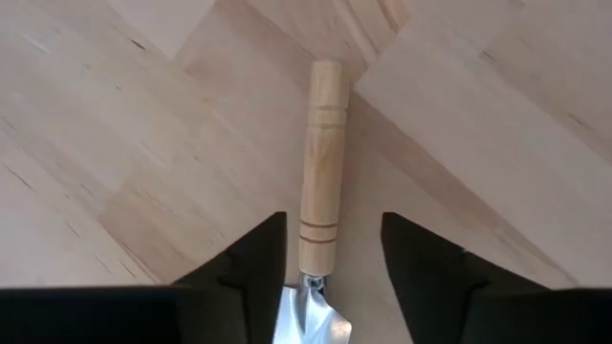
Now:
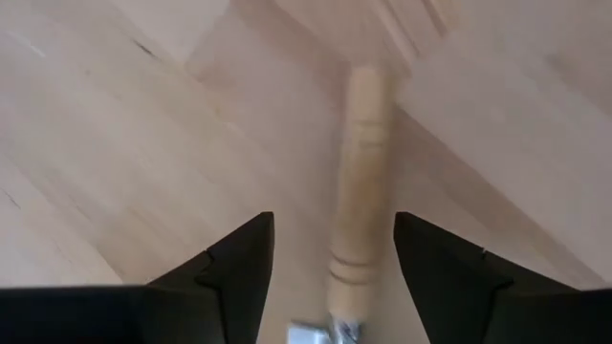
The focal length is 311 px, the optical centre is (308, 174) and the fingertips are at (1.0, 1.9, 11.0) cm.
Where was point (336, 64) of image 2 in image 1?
[301, 58]
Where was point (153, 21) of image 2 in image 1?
[146, 21]
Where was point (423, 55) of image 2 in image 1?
[377, 49]
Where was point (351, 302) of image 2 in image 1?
[317, 259]
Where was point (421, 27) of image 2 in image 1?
[376, 24]
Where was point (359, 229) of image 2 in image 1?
[322, 197]
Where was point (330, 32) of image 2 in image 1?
[297, 29]
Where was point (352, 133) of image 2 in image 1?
[315, 117]
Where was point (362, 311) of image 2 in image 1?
[327, 267]
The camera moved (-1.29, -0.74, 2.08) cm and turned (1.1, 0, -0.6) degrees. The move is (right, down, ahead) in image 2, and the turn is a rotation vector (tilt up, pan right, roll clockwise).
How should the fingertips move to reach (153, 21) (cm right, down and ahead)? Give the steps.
Match in image 1: (146, 21)
Lens distortion: small
Corrected for the turn = (146, 21) rotated by (-1.1, 0, 0.6) degrees = (149, 27)
Disparity in y = 27 - 21 = 6 px, too small to triangulate
Depth ~ 13.8 cm
Right of the camera ~ -7.0 cm
Down from the camera ~ -6.9 cm
From the fingertips = (right, down, depth) - fingertips = (-7.0, -6.9, 13.8) - (1.0, 1.9, 11.0) = (-8.0, -8.8, 2.8) cm
Would closing now pinch that exact spot? no
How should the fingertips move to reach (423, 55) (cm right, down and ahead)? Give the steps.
Match in image 1: (377, 49)
Lens distortion: small
Corrected for the turn = (377, 49) rotated by (-1.1, 0, 0.6) degrees = (378, 57)
Disparity in x = 378 - 423 = -45 px
Pixels from centre = 378 - 308 = 70 px
Depth = (focal length * move right - pixels from centre * move ahead) / disparity = (311 * (-1.29) - 70 * 2.08) / (-45) = (-401.19 - 145.6) / (-45) = -546.79 / (-45) = 12.2 cm
Right of the camera = (x - centre x) * depth / focal length = (423 - 308) * 12.2 / 311 = 4.5 cm
Down from the camera = (y - centre y) * depth / focal length = (55 - 174) * 12.2 / 311 = -4.7 cm
From the fingertips = (right, down, depth) - fingertips = (4.5, -4.7, 12.2) - (1.0, 1.9, 11.0) = (3.5, -6.6, 1.2) cm
Would closing now pinch that exact spot? no
